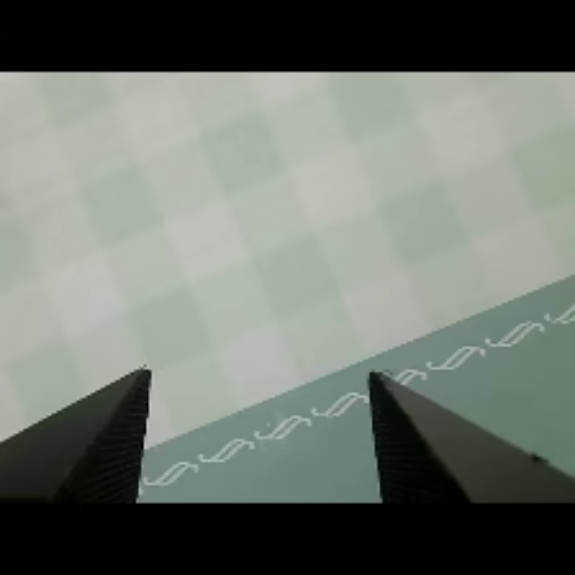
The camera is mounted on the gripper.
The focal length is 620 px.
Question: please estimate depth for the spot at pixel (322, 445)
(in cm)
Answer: 34.9

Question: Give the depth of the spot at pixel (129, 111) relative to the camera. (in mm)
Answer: 363

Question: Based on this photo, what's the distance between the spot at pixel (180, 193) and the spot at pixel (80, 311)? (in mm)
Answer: 91

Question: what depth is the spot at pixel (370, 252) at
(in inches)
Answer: 13.8

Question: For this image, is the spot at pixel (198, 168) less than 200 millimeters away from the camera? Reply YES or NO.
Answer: NO.

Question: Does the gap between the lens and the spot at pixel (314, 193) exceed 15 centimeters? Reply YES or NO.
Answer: YES.

